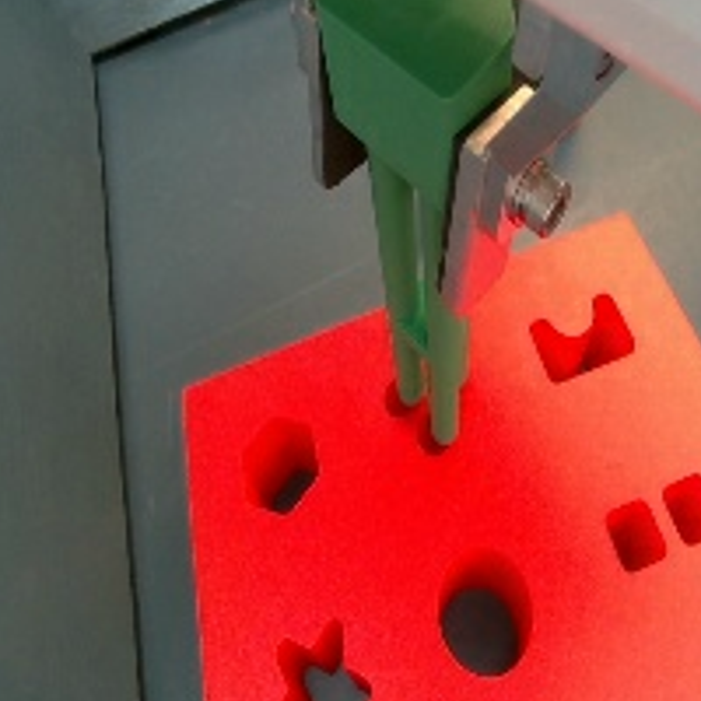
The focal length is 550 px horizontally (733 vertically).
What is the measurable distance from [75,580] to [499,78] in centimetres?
24.8

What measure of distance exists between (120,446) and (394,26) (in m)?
0.26

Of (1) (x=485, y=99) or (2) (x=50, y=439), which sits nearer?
(1) (x=485, y=99)

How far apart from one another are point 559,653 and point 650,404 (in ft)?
0.29

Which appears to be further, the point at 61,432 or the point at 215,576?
the point at 61,432

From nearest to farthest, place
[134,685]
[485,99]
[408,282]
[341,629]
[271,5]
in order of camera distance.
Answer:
[485,99], [408,282], [341,629], [134,685], [271,5]

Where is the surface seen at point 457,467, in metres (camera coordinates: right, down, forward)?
(0.045, 0.037, 0.230)

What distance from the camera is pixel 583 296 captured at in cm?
25.4

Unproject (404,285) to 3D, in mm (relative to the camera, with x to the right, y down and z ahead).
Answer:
(19, -17, 189)

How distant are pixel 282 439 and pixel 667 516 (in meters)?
0.17

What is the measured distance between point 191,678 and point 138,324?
165 millimetres

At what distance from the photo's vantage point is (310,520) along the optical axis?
230mm

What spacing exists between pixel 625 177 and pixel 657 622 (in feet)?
0.73

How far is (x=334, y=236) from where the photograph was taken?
35.4 cm

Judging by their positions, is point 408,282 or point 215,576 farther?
point 215,576

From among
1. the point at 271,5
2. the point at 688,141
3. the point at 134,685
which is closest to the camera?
the point at 134,685

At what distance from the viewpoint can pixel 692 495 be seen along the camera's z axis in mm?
220

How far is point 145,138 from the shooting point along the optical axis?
1.371 ft

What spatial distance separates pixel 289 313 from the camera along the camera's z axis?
33.5 centimetres

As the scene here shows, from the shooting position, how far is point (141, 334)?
1.130ft

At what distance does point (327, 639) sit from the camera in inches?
8.61

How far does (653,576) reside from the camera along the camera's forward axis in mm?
203

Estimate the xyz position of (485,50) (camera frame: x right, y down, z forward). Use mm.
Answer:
(28, -47, 112)
